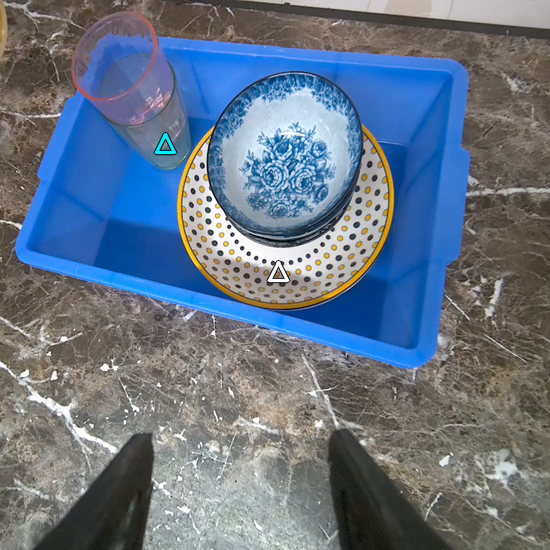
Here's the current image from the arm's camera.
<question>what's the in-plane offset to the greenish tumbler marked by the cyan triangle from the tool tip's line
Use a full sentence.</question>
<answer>The planar move that aligns the end effector with the greenish tumbler marked by the cyan triangle is 7.9 centimeters to the left and 5.4 centimeters up.</answer>
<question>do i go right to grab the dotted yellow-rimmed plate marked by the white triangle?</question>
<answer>yes</answer>
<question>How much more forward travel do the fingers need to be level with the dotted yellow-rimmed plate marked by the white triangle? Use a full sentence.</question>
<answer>The approach depth from the fingertips to the dotted yellow-rimmed plate marked by the white triangle is about 21.3 centimeters.</answer>
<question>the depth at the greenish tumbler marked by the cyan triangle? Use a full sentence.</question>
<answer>The greenish tumbler marked by the cyan triangle lies at roughly 33.6 centimeters from the camera.</answer>
